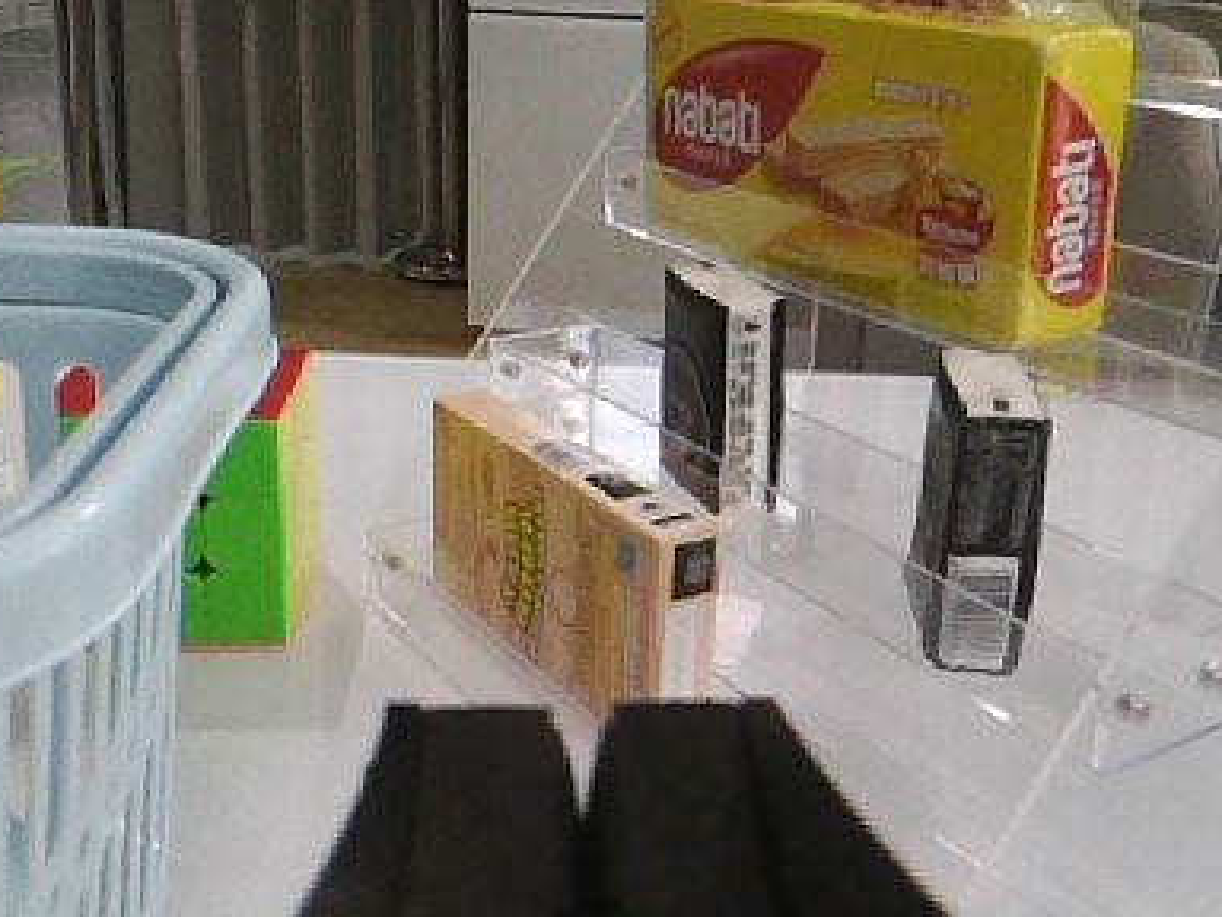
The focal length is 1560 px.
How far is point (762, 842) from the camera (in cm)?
9.8
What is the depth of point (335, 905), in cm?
8.9
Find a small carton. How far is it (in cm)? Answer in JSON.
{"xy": [905, 160], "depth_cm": 48.4}
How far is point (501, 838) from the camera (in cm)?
9.7
